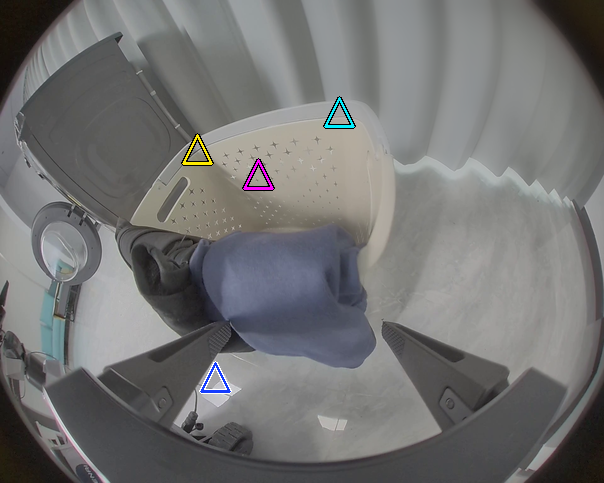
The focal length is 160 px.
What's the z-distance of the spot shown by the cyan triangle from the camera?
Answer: The estimated depth of the spot shown by the cyan triangle from the camera is 196 millimetres.
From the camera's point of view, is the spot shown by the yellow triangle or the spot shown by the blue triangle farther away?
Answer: Of the spot shown by the blue triangle and the spot shown by the yellow triangle, the one with the larger depth is the spot shown by the blue triangle.
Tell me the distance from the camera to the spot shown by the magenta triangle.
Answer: The spot shown by the magenta triangle appears at a camera distance of 349 millimetres.
